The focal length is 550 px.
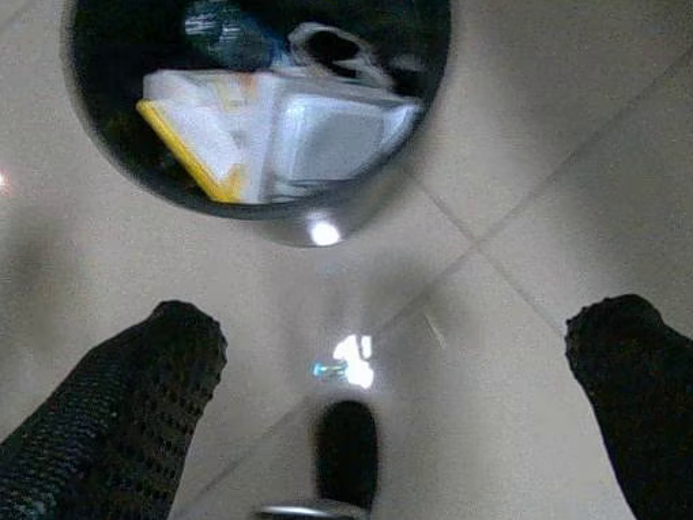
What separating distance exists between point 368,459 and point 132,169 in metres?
0.367

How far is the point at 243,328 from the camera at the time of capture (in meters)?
0.585

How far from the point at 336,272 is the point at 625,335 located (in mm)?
503

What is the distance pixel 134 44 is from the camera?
40.4 cm

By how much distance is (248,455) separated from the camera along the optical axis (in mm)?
573

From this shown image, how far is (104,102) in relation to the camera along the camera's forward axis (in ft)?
1.208

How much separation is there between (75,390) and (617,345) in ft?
0.260

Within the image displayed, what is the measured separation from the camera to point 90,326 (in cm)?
59.3

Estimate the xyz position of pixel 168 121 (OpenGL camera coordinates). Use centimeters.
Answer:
(-13.0, 10.0, -40.7)

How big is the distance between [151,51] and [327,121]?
0.478 feet

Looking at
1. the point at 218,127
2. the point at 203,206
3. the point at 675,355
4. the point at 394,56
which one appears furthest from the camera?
the point at 394,56

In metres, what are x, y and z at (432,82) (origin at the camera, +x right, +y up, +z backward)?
(0.053, 0.109, -0.341)

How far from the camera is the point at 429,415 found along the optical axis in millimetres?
560

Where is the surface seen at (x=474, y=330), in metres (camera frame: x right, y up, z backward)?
(0.134, -0.073, -0.566)

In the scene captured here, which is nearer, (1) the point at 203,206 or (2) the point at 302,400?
(1) the point at 203,206

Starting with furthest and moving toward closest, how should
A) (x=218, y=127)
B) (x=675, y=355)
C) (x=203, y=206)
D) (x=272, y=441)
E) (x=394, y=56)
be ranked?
(x=272, y=441) → (x=394, y=56) → (x=218, y=127) → (x=203, y=206) → (x=675, y=355)

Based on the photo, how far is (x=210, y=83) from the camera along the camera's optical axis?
0.416 metres

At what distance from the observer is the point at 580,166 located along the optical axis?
569 millimetres

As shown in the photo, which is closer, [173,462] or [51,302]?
[173,462]

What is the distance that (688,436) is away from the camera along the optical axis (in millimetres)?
68

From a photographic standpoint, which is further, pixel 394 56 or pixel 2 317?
pixel 2 317

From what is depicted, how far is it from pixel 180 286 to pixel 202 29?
269 millimetres

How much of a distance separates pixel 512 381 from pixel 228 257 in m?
0.325
